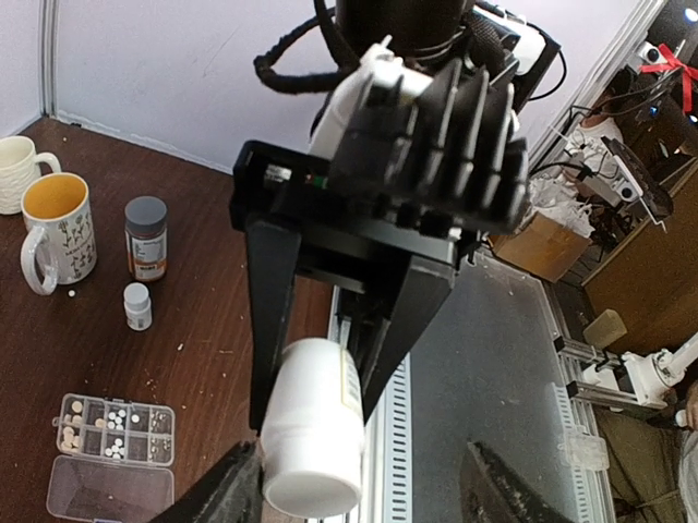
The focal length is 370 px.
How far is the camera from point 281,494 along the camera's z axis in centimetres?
8.6

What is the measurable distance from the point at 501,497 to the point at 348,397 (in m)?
0.057

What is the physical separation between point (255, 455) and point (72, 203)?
450mm

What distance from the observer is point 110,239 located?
17.68 inches

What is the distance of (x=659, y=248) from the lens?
6.858 feet

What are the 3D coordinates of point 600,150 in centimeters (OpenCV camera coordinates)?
(51.7, -26.1, 64.2)

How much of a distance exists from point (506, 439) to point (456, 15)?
562 millimetres

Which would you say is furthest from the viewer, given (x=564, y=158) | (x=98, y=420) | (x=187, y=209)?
(x=564, y=158)

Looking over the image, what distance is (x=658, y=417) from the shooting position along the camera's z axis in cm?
72.9

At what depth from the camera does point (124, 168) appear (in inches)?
21.41

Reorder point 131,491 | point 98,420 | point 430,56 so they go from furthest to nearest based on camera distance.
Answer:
point 98,420 > point 131,491 > point 430,56

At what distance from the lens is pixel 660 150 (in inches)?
94.78

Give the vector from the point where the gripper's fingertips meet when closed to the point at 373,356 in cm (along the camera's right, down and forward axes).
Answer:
(0.4, -2.3, 3.7)

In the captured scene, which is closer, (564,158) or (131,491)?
(131,491)

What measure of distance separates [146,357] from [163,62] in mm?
537

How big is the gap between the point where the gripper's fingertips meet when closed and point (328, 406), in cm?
1.9

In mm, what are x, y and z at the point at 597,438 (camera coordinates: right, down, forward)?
(470, 328, 570)

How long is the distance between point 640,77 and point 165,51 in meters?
0.869

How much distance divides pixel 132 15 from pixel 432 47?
67.4 cm

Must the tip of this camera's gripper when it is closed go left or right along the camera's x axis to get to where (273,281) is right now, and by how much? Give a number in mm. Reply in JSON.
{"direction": "left", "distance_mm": 30}

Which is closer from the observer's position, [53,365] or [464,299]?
[53,365]

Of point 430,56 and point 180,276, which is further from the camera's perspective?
point 180,276

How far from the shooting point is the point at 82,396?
29.8cm

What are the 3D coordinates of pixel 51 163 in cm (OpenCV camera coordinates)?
(-46.1, -16.3, 40.1)

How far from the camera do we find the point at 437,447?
0.453m

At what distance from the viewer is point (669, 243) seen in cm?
200.3

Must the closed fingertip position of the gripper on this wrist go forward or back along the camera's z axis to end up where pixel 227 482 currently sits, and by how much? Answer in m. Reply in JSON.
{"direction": "back", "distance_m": 0.024}
